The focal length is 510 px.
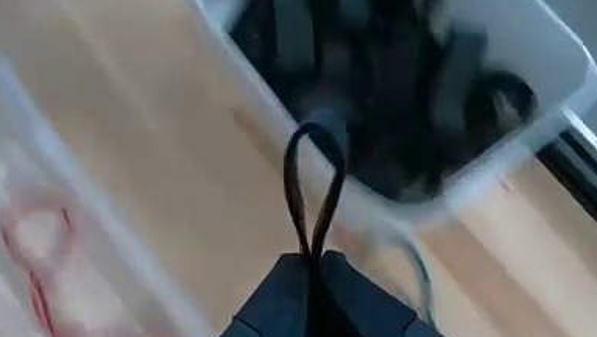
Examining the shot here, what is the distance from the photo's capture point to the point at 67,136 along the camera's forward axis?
0.290 metres

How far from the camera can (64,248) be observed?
0.268m

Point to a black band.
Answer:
(310, 189)

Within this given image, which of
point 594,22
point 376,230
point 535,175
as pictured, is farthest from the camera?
point 594,22

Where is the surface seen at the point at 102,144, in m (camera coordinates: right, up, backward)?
(-0.116, 0.014, -0.292)

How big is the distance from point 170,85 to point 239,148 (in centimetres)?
5.9

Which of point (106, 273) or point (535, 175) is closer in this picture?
point (106, 273)

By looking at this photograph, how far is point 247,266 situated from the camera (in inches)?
10.98

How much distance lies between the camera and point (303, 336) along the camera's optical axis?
67mm

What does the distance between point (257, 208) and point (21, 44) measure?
0.591ft

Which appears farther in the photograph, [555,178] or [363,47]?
[555,178]

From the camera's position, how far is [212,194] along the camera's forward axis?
0.953 feet

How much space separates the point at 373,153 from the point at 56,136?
182 millimetres

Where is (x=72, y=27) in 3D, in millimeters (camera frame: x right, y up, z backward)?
(-143, 89, -315)

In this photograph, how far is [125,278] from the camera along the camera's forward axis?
0.267 meters

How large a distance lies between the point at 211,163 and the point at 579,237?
0.733ft

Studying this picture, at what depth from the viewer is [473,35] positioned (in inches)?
10.38

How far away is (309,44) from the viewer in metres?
0.263
